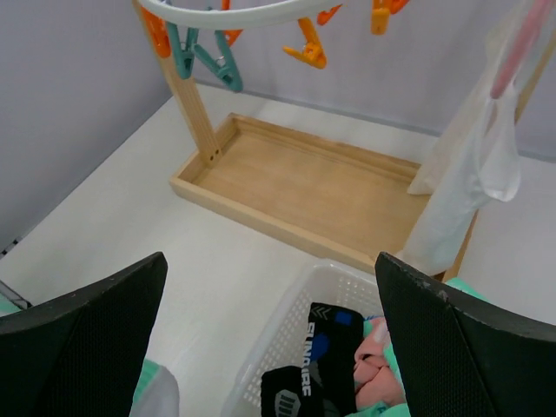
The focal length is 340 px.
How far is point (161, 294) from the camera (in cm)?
14.4
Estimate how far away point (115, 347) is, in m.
0.10
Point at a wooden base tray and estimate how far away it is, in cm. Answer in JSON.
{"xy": [333, 199], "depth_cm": 67.8}
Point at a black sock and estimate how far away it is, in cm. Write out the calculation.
Position in the image: (334, 332)
Endpoints: (328, 398), (336, 306)
Size in pixels = √((336 − 328)² + (398 − 306)²) = 92 px
Physical size ≈ 12.1 cm
Distance = focal length × physical size ÷ size in pixels = 340 × 12.1 ÷ 92 = 44.7 cm
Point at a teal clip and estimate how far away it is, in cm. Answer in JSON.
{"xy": [184, 56], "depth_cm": 36.3}
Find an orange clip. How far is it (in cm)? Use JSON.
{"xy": [162, 43], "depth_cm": 37.6}
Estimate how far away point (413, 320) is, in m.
0.11
